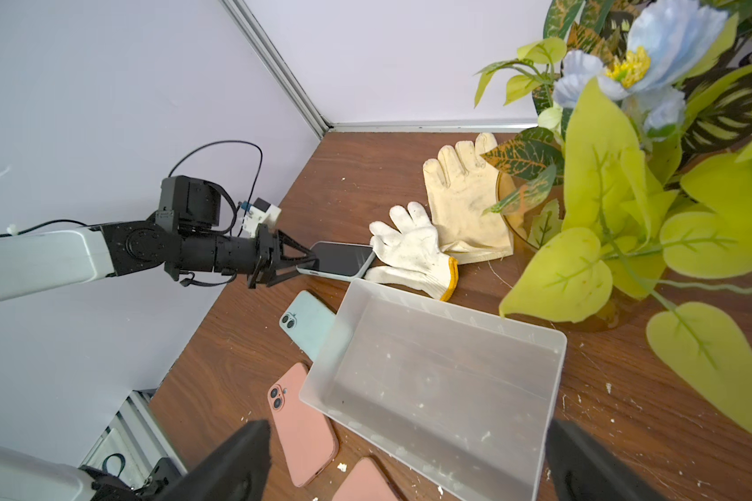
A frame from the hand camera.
<question>Suppose you drive the end effector forward by 10 cm. Would you still come up short of the storage box located at [440, 392]? (Y/N)</question>
<answer>Y</answer>
<question>Relative to the gripper, is the storage box located at [440, 392] on the left? (Y/N)</question>
<answer>N</answer>
